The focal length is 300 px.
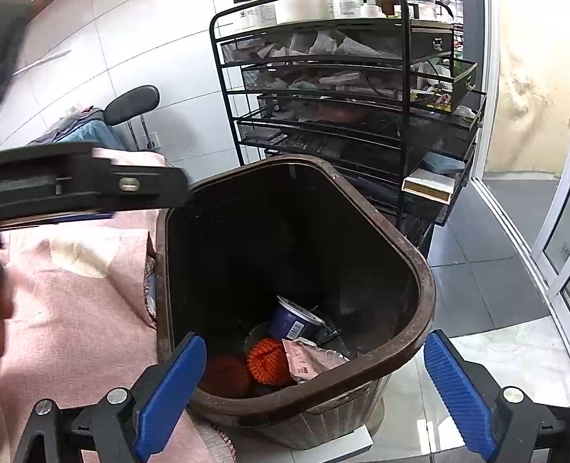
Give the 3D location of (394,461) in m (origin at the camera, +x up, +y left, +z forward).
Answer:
(-0.561, -0.256, 0.523)

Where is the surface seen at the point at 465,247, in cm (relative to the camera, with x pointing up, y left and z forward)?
(-5.3, -70.7, 100.5)

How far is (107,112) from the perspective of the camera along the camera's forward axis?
3.691ft

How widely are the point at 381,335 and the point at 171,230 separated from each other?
258 mm

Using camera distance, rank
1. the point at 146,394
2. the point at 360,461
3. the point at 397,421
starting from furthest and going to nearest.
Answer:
the point at 397,421
the point at 360,461
the point at 146,394

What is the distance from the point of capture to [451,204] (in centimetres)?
50.0

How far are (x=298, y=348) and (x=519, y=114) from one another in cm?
153.0

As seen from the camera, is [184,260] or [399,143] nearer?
[184,260]

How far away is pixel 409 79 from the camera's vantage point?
0.382m

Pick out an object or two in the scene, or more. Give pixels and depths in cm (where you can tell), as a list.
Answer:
- pink snack wrapper [310,359]: 37.1 cm
- dark brown trash bin [425,291]: 18.4 cm
- black wire rack [348,90]
- blue cup [293,323]: 44.9 cm

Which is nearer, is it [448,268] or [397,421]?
[397,421]

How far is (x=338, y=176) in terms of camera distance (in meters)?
0.317

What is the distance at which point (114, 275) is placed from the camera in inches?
7.44

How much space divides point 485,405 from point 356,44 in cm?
51.5

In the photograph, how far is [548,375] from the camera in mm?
539

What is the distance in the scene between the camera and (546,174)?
4.021 ft

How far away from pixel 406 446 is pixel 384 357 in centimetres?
64.3

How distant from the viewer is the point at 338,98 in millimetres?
508
